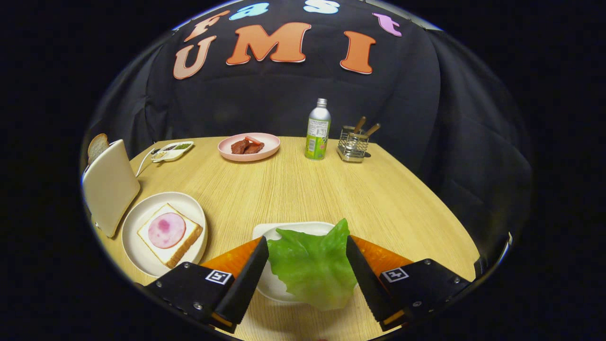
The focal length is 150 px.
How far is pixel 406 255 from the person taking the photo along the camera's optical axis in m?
0.175

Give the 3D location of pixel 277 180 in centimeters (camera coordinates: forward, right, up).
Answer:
(34.8, -6.7, -0.9)

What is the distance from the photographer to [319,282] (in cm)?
13.3

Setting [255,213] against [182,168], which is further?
[182,168]

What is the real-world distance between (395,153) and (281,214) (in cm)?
76.5

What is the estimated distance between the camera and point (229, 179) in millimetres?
332

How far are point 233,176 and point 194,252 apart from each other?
232mm

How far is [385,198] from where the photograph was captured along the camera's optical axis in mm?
320

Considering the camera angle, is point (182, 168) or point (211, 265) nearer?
point (211, 265)

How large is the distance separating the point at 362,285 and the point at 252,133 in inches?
24.01

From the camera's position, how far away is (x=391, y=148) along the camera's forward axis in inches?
29.35

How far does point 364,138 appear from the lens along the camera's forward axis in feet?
1.394

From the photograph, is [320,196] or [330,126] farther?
[330,126]

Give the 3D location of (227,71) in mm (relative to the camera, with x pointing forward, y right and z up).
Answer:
(493, -381, 577)

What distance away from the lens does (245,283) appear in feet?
0.230

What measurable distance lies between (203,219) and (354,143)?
0.438m

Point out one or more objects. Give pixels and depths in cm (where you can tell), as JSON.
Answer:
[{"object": "green lettuce leaf", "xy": [312, 272], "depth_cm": 14.6}, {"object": "small white tray", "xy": [265, 232], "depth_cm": 20.0}, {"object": "metal bottle", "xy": [318, 130], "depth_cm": 40.2}, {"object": "white toaster", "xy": [111, 187]}, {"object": "white plate", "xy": [137, 215]}, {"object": "round wooden table", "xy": [331, 189], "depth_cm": 33.4}]

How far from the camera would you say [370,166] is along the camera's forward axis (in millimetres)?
465
